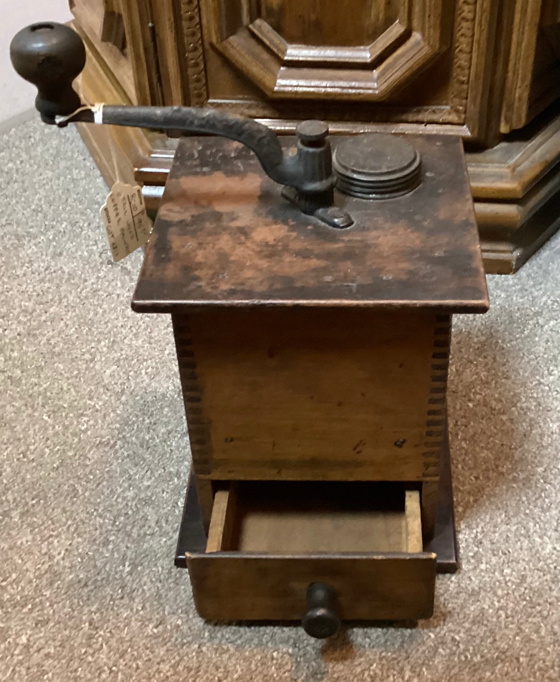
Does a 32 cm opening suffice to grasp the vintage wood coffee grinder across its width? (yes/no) yes
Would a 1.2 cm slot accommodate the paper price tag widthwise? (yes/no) no
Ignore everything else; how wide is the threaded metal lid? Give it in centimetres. 4.7 cm
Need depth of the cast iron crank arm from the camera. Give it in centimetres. 58.4 cm
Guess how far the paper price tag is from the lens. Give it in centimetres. 66.2 cm
